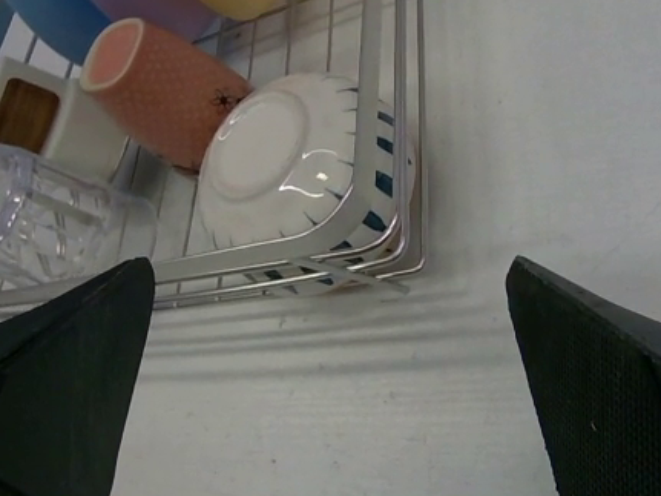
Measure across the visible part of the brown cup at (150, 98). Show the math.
Real span: about 5.5 cm
Edges: (128, 133), (187, 43)
Apparent span = sqrt((187 - 128)^2 + (133 - 43)^2) = 108 px
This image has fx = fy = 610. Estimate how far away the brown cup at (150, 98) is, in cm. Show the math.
Distance = focal length * real span / apparent span = 610 * 5.5 / 108 = 31.1 cm
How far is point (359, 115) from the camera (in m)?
0.207
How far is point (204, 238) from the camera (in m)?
0.371
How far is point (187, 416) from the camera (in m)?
0.324
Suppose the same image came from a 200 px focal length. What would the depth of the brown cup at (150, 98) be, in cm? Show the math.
Distance = focal length * real span / apparent span = 200 * 5.5 / 108 = 10.2 cm
